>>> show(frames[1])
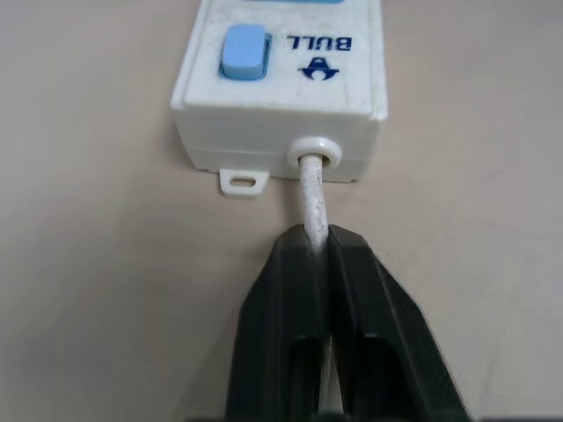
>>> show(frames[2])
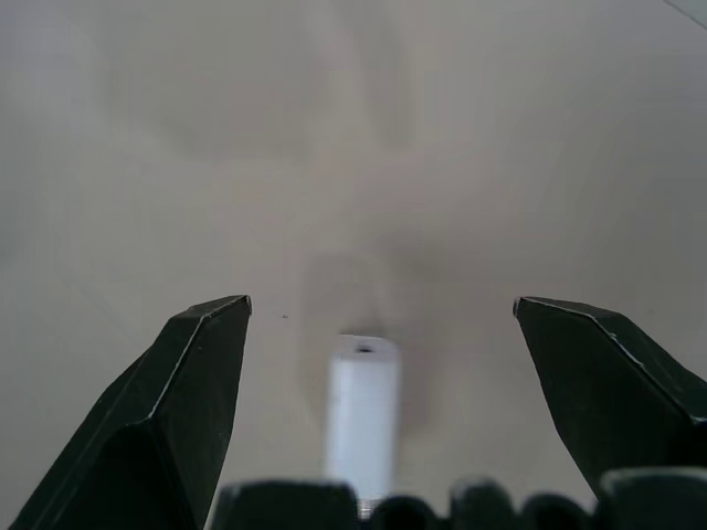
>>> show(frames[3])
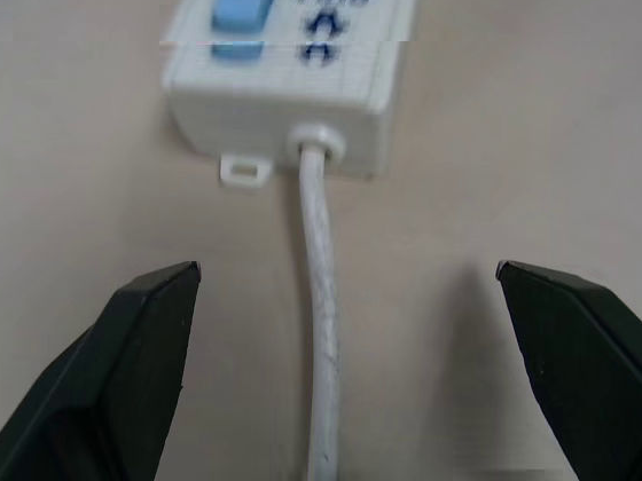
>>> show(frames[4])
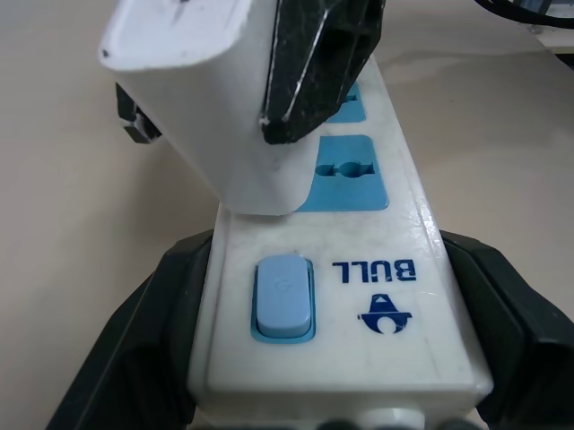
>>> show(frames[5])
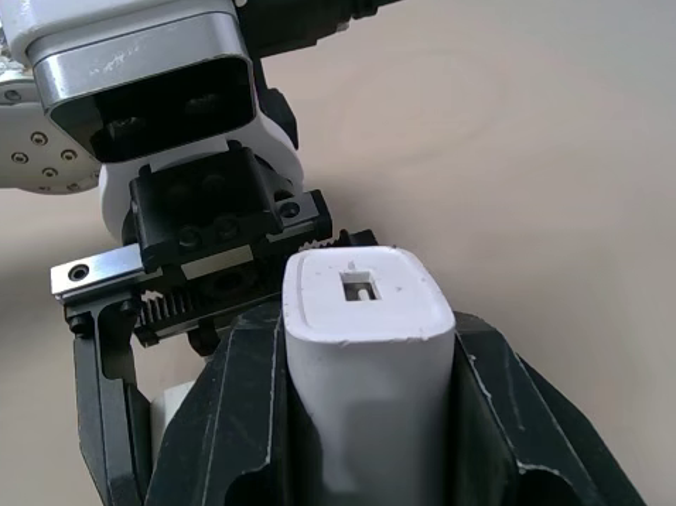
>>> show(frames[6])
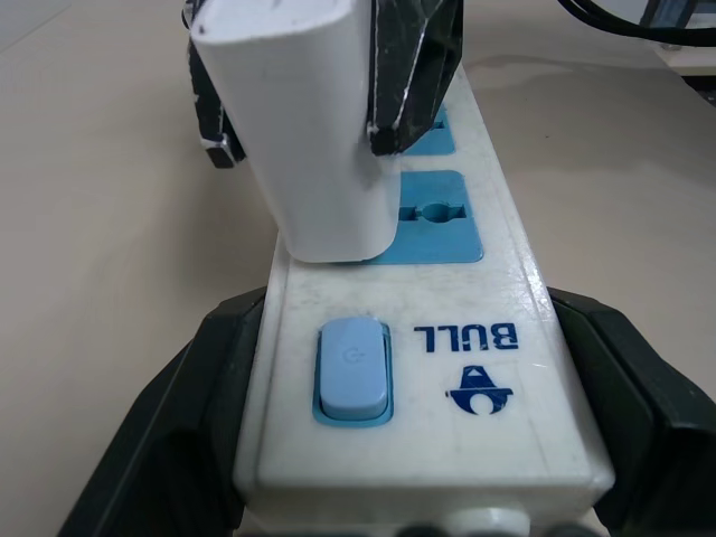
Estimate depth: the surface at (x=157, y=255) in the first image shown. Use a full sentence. The surface at (x=157, y=255) in the first image shown is at a depth of 10.5cm.
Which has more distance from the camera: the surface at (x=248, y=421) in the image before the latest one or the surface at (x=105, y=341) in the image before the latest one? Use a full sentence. Between the surface at (x=105, y=341) in the image before the latest one and the surface at (x=248, y=421) in the image before the latest one, the object deeper in the scene is the surface at (x=105, y=341) in the image before the latest one.
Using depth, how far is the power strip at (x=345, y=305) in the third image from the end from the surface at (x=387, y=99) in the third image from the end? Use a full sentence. The power strip at (x=345, y=305) in the third image from the end and the surface at (x=387, y=99) in the third image from the end are 8.2cm apart.
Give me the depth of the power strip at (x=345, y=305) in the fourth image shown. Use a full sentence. The estimated depth of the power strip at (x=345, y=305) in the fourth image shown from the camera is 7.2cm.
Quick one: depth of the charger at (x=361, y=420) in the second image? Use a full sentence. The estimated depth of the charger at (x=361, y=420) in the second image from the camera is 14.6cm.
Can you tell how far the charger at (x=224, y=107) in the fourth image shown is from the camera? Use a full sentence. The depth of the charger at (x=224, y=107) in the fourth image shown is 5.3cm.
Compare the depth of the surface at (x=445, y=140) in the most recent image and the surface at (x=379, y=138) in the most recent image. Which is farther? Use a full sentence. In terms of distance to the camera, between the surface at (x=445, y=140) in the most recent image and the surface at (x=379, y=138) in the most recent image the larger belongs to the surface at (x=445, y=140) in the most recent image.
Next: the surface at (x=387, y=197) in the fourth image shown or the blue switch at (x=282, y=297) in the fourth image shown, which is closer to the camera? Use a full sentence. Of the surface at (x=387, y=197) in the fourth image shown and the blue switch at (x=282, y=297) in the fourth image shown, the lower depth value goes to the blue switch at (x=282, y=297) in the fourth image shown.
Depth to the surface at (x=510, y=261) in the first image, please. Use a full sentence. Seen from the camera, the surface at (x=510, y=261) in the first image lies at a depth of 10.4cm.
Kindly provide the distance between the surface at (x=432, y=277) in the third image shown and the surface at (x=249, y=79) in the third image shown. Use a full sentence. The surface at (x=432, y=277) in the third image shown and the surface at (x=249, y=79) in the third image shown sit about 7.0cm from each other.
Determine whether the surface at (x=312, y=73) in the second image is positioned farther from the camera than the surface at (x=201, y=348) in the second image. yes
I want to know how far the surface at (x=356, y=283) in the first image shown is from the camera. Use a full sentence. The depth of the surface at (x=356, y=283) in the first image shown is 6.8cm.
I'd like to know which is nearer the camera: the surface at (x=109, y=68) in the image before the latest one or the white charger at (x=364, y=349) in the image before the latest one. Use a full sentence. Of the surface at (x=109, y=68) in the image before the latest one and the white charger at (x=364, y=349) in the image before the latest one, the lower depth value goes to the white charger at (x=364, y=349) in the image before the latest one.
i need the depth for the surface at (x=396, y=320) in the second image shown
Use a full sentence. The surface at (x=396, y=320) in the second image shown sits 17.6cm from the camera.
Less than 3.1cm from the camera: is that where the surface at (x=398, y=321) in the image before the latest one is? no
